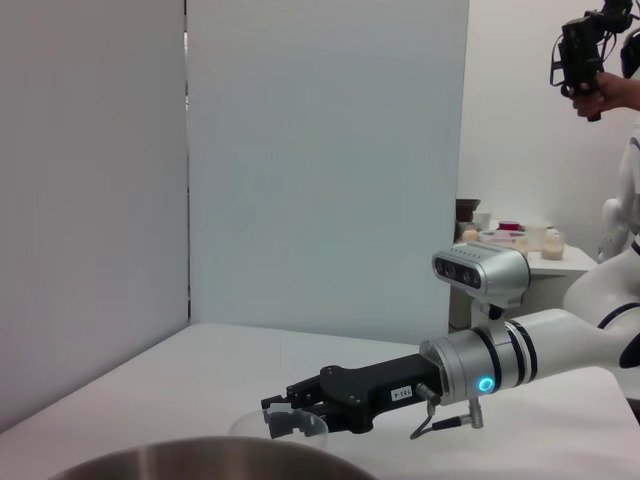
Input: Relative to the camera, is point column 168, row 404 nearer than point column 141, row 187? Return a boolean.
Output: true
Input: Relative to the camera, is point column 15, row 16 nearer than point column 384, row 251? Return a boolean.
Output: true
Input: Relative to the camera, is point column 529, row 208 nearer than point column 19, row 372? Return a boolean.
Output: false
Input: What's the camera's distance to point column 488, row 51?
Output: 2433 millimetres
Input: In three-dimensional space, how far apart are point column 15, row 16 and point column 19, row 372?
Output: 344 millimetres
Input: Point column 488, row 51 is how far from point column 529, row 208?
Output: 650 millimetres
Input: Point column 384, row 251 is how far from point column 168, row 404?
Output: 374 millimetres
